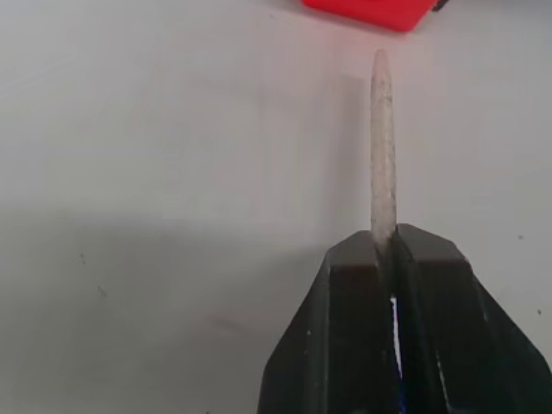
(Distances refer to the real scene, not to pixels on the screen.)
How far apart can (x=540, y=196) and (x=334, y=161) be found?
0.172 feet

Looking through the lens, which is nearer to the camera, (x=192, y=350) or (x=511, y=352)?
(x=511, y=352)

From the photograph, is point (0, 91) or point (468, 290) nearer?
point (468, 290)

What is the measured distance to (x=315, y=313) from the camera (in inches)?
2.86

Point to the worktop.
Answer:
(106, 143)

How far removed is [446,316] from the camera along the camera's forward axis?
66 mm

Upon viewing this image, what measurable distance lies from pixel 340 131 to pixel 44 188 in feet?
0.20

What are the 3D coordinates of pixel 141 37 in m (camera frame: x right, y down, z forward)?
(-0.029, -0.036, 0.118)

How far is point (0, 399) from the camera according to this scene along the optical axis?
0.10 meters

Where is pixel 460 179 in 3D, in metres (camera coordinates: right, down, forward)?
(0.043, -0.007, 0.121)

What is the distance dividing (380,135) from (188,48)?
0.05 metres

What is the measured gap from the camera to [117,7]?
0.12 meters

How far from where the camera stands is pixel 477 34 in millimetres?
130

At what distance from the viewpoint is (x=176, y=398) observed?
0.341 feet

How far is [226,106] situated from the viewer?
0.12m

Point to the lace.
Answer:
(380, 150)

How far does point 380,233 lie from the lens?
9.8 centimetres

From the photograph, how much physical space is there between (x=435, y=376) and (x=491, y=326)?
1.1 cm
